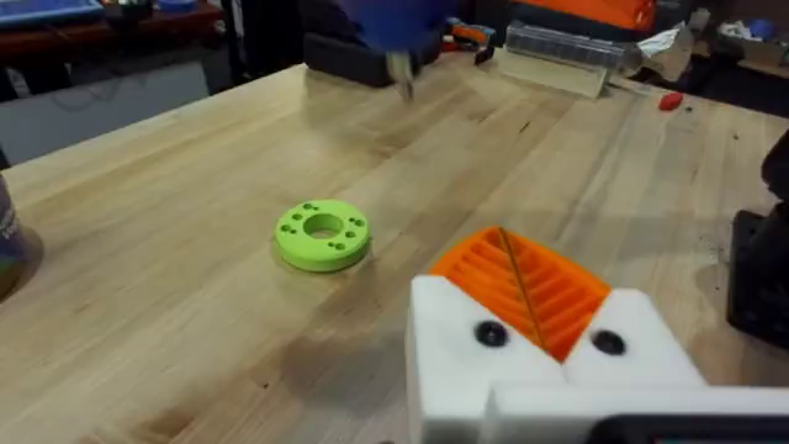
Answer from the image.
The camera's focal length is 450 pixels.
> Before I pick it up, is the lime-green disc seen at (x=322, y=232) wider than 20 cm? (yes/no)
No
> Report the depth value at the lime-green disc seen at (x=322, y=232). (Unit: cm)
44.2 cm from the camera.
